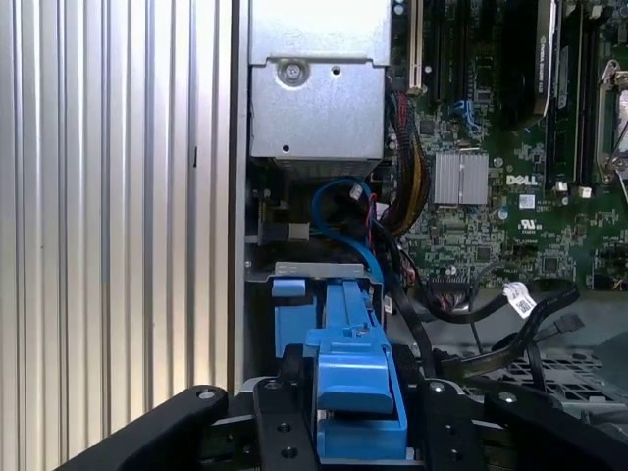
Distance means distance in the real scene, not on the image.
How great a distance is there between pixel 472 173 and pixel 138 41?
0.315m

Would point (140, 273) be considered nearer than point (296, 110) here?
No

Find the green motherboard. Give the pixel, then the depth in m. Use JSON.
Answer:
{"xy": [491, 196], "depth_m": 0.324}

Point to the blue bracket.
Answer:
(348,335)

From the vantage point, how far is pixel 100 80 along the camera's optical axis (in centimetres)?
34.7

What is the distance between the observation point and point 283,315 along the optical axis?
19.3cm

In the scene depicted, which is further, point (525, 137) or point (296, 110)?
point (525, 137)

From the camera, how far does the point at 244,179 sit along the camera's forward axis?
0.588ft

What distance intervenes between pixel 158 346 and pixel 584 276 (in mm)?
382

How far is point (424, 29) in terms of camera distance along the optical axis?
0.311 meters

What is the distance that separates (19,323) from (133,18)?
30.1 cm

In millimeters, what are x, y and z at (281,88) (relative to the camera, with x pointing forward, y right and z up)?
(180, -16, 71)

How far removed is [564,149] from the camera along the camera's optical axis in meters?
0.301

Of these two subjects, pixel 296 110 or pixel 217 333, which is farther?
pixel 217 333

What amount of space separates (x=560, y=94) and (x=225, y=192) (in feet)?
0.947

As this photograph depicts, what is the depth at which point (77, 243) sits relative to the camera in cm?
35.2

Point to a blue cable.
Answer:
[317, 209]

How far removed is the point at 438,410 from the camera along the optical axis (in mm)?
94

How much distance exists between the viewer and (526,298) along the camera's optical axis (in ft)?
0.711

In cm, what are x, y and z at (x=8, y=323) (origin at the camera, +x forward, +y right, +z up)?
(35.7, -28.6, -7.7)
